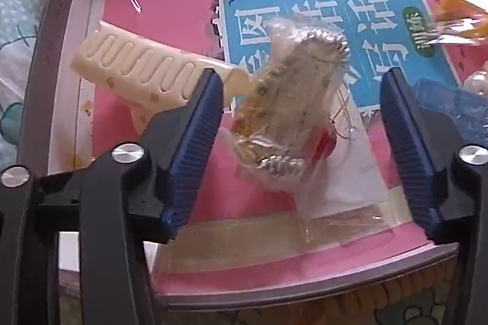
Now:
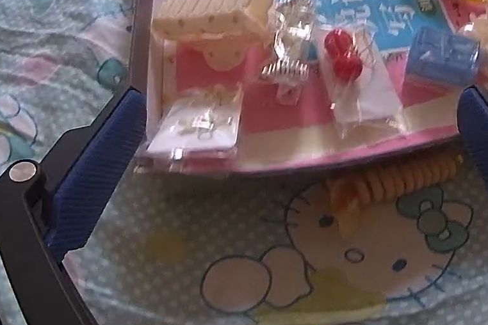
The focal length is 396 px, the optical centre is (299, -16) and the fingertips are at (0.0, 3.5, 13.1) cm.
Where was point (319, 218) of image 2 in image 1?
out of view
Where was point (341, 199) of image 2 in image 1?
[304, 320]
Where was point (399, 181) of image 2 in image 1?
[381, 293]
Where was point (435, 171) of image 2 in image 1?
[428, 276]
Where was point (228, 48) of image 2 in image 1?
[159, 102]
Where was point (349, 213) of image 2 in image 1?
out of view
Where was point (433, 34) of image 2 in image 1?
[437, 90]
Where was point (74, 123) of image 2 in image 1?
out of view
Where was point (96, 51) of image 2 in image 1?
[0, 91]
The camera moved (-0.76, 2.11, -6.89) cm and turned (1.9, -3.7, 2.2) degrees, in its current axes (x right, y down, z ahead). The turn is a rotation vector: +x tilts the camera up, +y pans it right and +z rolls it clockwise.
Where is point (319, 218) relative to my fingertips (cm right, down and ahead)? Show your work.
Match in image 1: out of view, so can't triangulate
Depth ≈ 17.1 cm
Right of the camera ≈ 1.0 cm
Down from the camera ≈ 11.6 cm
Offset = (right, down, depth) - fingertips = (1.0, 11.6, 17.1) - (0.0, 3.5, 13.1) = (1.0, 8.1, 4.0) cm
Between the fingers? no
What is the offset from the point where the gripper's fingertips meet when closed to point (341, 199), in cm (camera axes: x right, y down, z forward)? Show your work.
Match in image 1: (304, 320)
Lens distortion: too large to triangulate
Depth ≈ 16.3 cm
Right of the camera ≈ 2.0 cm
Down from the camera ≈ 10.0 cm
Offset = (right, down, depth) - fingertips = (2.0, 10.0, 16.3) - (0.0, 3.5, 13.1) = (2.0, 6.5, 3.2) cm
Between the fingers? no
